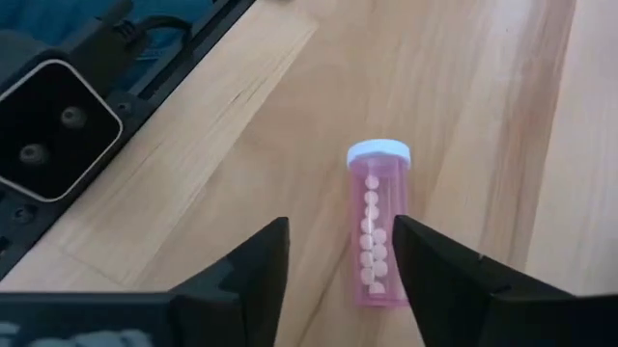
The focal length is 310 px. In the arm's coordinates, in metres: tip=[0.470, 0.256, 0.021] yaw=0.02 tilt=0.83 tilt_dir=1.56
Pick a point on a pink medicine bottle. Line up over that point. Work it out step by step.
Pink medicine bottle: at (379, 236)
Spot straight below the gripper: (333, 245)
Gap right in the image ≈ 0.018 m
Gap up in the image ≈ 0.002 m
Image right, in the arm's axes = (cos(yaw), sin(yaw)) = (cos(0.02), sin(0.02)) = (1.000, 0.020)
Image up, in the arm's axes = (-sin(yaw), cos(yaw)) = (-0.020, 1.000)
Move = gap right · image right + gap up · image up = 0.018 · (1.000, 0.020) + 0.002 · (-0.020, 1.000) = (0.018, 0.002) m
Goal = tip + move = (0.470, 0.256) + (0.018, 0.002) = (0.488, 0.258) m
Length of the move = √(0.018² + 0.002²) = 0.018 m
Lined up already (within 0.02 m)? 0.018 < 0.02, so yes
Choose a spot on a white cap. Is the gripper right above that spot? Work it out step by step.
White cap: at (379, 151)
Spot straight below the gripper: (333, 245)
Gap right in the image ≈ 0.017 m
Gap up in the image ≈ 0.031 m
Image right, in the arm's axes = (cos(yaw), sin(yaw)) = (cos(0.02), sin(0.02)) = (1.000, 0.020)
Image up, in the arm's axes = (-sin(yaw), cos(yaw)) = (-0.020, 1.000)
Move = gap right · image right + gap up · image up = 0.017 · (1.000, 0.020) + 0.031 · (-0.020, 1.000) = (0.016, 0.031) m
Goal = tip + move = (0.470, 0.256) + (0.016, 0.031) = (0.486, 0.287) m
Length of the move = √(0.016² + 0.031²) = 0.035 m
Lined up (within 0.02 m)? 0.035 ≥ 0.02, so no
